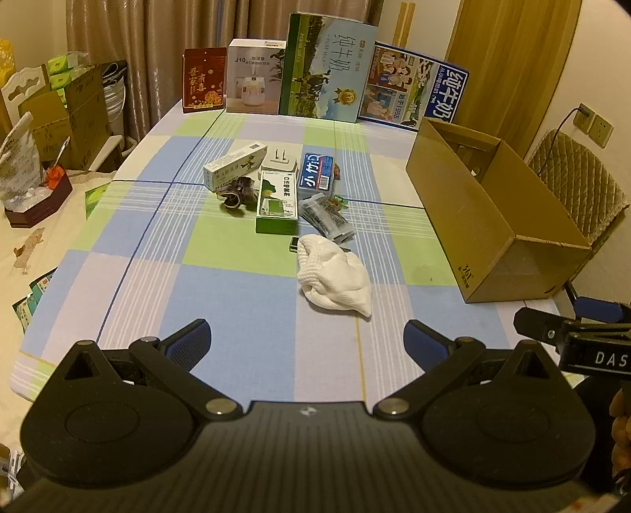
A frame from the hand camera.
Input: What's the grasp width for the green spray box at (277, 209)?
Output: 5.4 centimetres
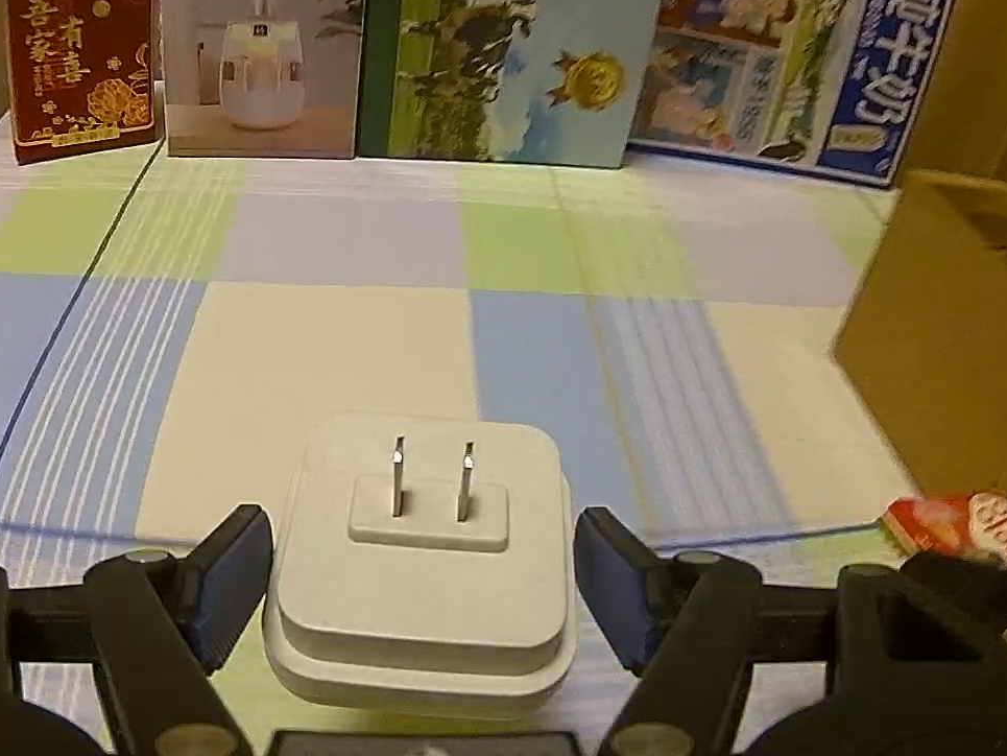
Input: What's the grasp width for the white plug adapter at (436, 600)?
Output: 5.4 centimetres
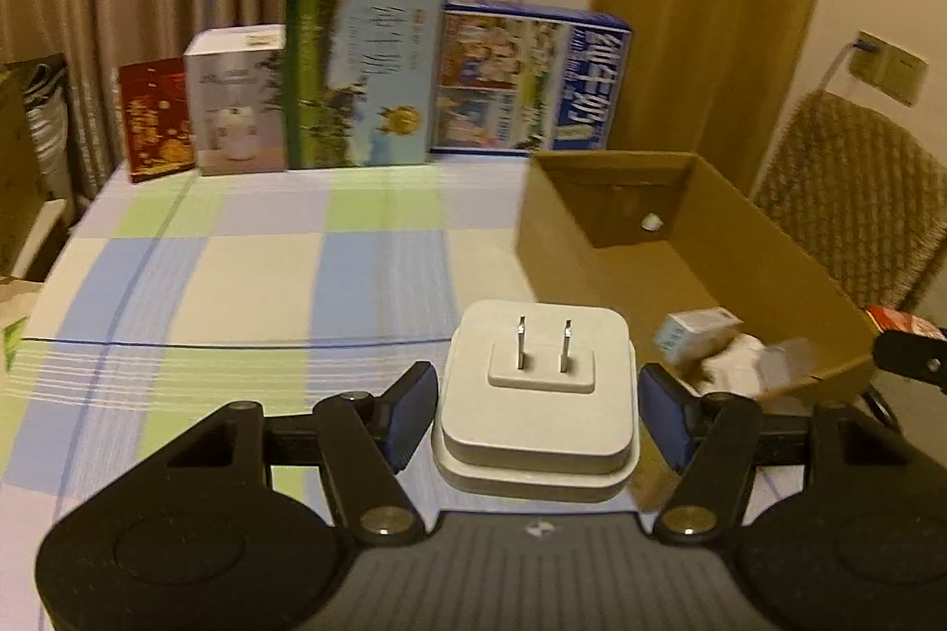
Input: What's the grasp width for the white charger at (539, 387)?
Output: 5.2 centimetres
